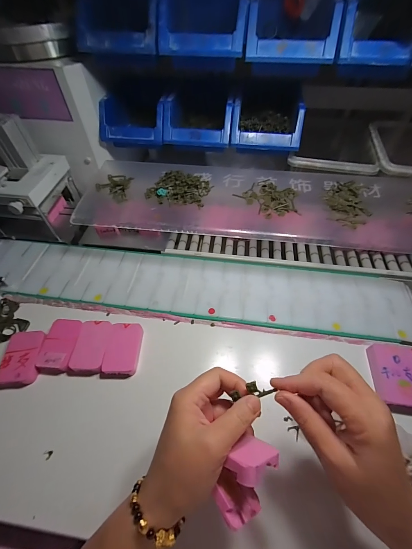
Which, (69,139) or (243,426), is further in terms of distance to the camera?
(69,139)

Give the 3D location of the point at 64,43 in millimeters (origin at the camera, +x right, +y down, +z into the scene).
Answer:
(-236, -384, 423)

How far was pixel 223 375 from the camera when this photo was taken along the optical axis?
24.6 cm

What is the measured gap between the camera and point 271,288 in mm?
434

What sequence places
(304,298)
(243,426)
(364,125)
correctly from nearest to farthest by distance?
(243,426) → (304,298) → (364,125)

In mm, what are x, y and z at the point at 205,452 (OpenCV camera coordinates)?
(0, 136, 194)

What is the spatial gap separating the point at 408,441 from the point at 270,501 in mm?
160

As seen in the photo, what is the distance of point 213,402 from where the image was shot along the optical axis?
0.259 m

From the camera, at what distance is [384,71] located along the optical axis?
0.483m

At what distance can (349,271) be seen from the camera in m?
0.459

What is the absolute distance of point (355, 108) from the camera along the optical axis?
1.780 feet

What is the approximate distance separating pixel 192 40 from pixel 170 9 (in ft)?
0.433

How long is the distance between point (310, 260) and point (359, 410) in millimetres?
330

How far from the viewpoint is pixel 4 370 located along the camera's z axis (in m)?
0.345

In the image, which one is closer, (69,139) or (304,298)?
(304,298)

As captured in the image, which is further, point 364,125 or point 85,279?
point 364,125

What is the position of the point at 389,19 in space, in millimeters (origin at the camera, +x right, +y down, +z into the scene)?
(280, -390, 388)

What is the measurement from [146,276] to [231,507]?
330 millimetres

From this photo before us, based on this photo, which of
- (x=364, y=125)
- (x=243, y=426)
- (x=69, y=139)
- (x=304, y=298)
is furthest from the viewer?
(x=364, y=125)

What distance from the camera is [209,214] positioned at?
20.84 inches

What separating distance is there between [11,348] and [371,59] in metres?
0.646

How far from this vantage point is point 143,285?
0.437 metres

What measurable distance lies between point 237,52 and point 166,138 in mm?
173
